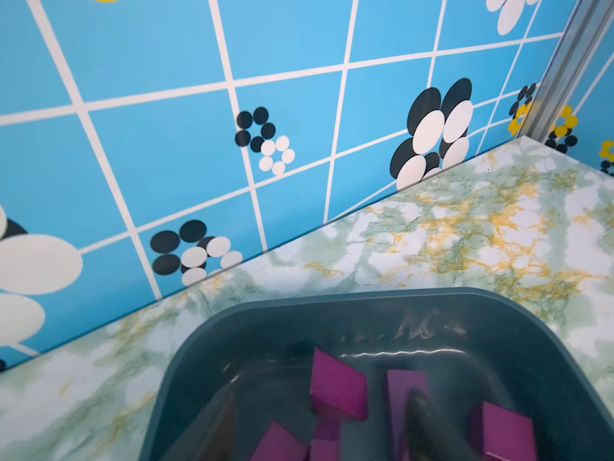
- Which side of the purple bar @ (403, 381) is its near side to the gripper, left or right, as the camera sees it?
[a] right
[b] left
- b
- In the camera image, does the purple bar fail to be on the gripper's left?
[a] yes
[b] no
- a
